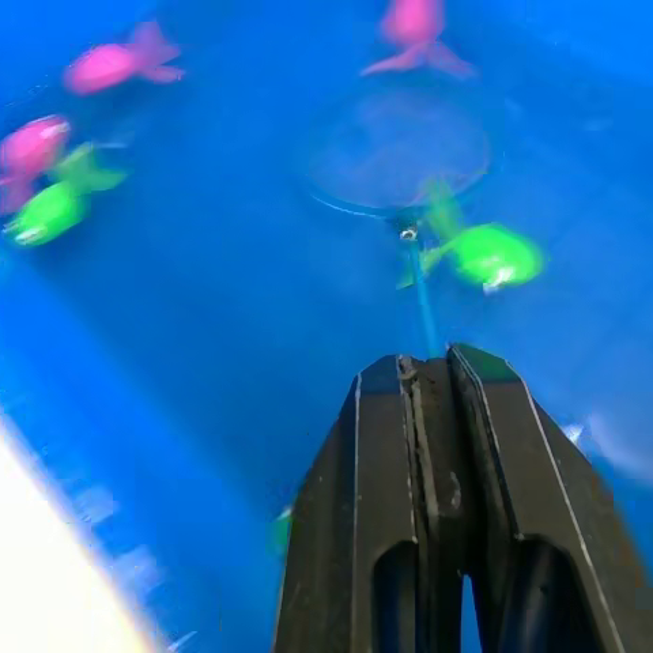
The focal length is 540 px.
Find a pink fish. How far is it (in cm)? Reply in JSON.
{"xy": [104, 67], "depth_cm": 20.3}
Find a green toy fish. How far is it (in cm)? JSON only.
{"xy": [494, 257], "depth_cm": 17.0}
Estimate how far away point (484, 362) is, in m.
0.079
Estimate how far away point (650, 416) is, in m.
0.149
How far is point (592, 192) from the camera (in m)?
0.179
